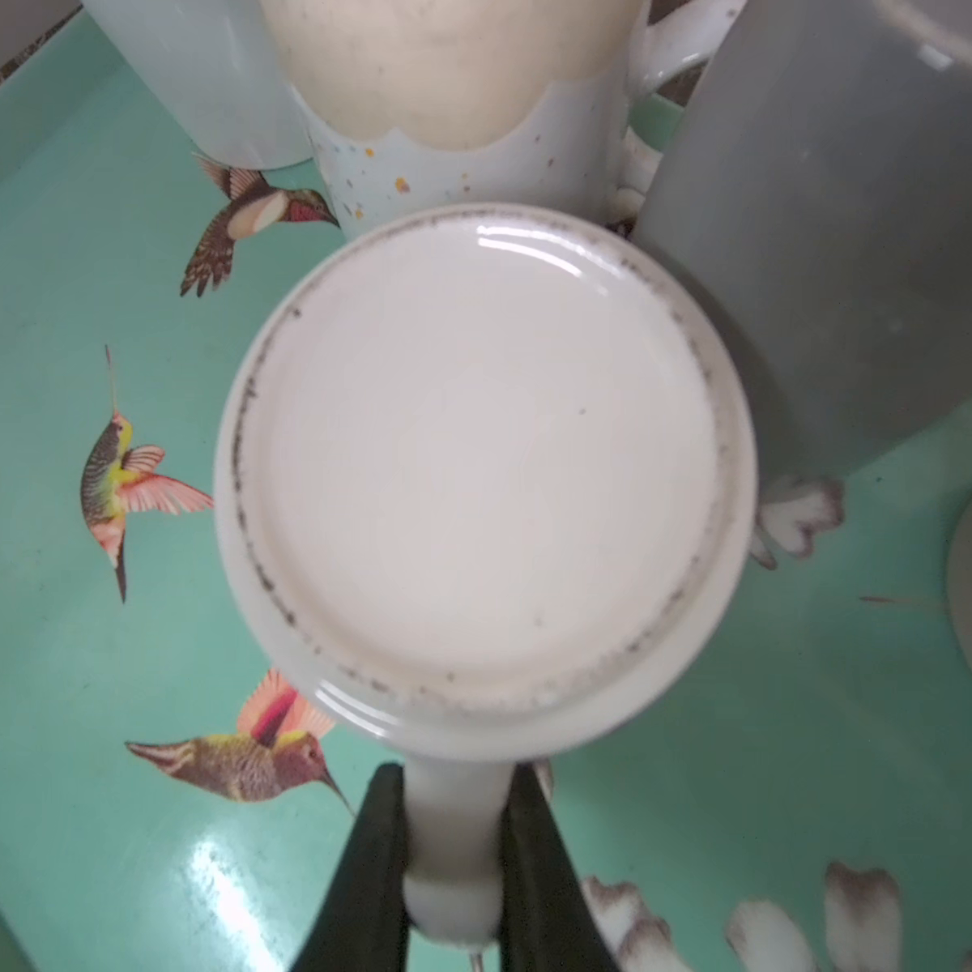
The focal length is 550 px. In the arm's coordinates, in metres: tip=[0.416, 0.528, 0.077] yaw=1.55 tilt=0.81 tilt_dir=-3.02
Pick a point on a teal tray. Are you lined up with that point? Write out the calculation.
Teal tray: at (16, 715)
Spot straight below the gripper: (478, 753)
Error right in the image ≈ -0.137 m
Error up in the image ≈ 0.008 m
Image right, in the arm's axes = (cos(yaw), sin(yaw)) = (cos(1.55), sin(1.55)) = (0.021, 1.000)
Image up, in the arm's axes = (-sin(yaw), cos(yaw)) = (-1.000, 0.021)
Move = error right * image right + error up * image up = -0.137 * (0.021, 1.000) + 0.008 * (-1.000, 0.021) = (-0.011, -0.137) m
Target = tip + move = (0.416, 0.528) + (-0.011, -0.137) = (0.405, 0.391) m
Length of the move = sqrt((-0.011)^2 + (-0.137)^2) = 0.137 m
Lined up (within 0.02 m)? 0.137 >= 0.02, so no
